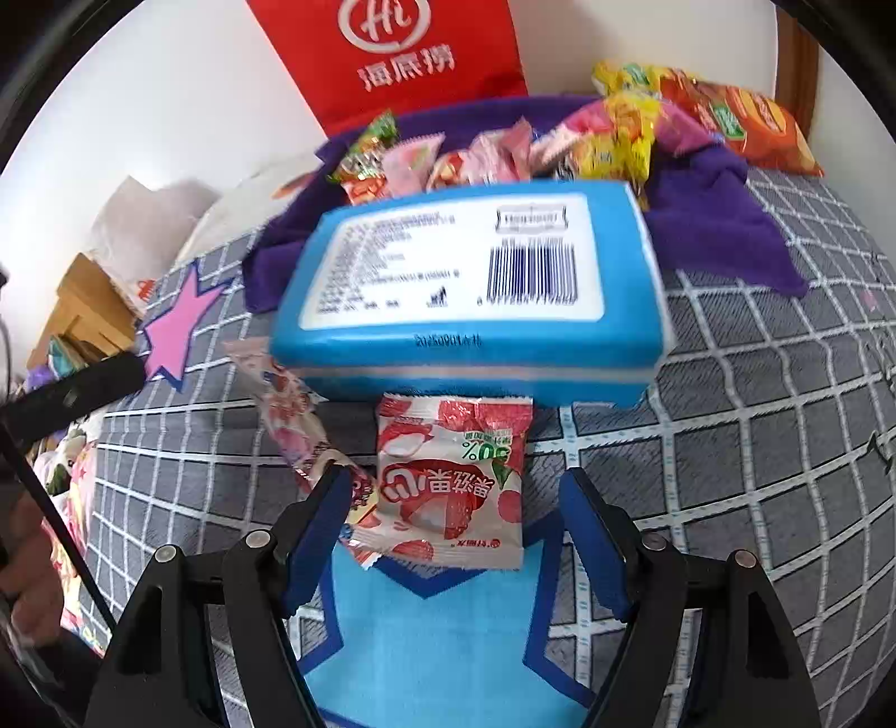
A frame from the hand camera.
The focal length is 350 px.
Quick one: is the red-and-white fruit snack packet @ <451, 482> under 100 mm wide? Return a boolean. True
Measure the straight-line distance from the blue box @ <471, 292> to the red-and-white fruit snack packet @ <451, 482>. roughly 70 mm
